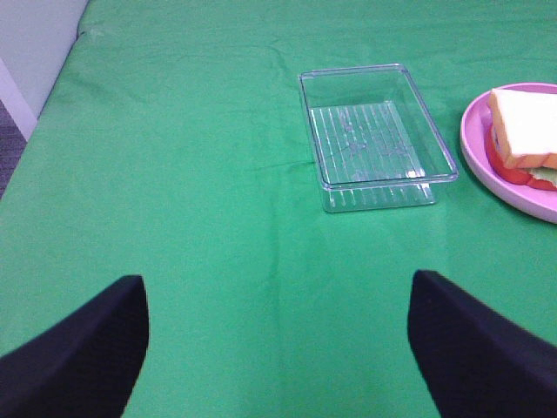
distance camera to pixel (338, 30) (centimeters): 68.3
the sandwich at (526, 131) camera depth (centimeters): 44.6
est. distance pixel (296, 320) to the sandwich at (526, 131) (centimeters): 30.5
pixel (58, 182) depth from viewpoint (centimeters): 48.0
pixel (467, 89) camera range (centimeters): 57.9
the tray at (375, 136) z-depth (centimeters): 52.2
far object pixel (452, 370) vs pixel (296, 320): pixel (296, 320)
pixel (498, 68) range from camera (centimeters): 60.7
